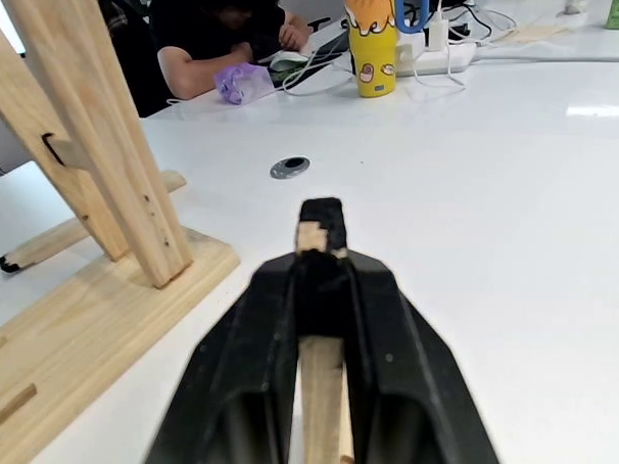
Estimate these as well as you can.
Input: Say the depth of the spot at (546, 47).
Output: 56.8 centimeters
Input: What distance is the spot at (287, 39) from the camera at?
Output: 104.9 centimeters
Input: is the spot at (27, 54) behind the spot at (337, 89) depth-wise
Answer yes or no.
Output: no
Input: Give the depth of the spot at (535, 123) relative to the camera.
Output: 38.1 centimeters
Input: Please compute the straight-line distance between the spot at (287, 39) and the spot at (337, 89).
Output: 53.4 centimeters
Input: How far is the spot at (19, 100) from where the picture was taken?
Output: 24.8 centimeters
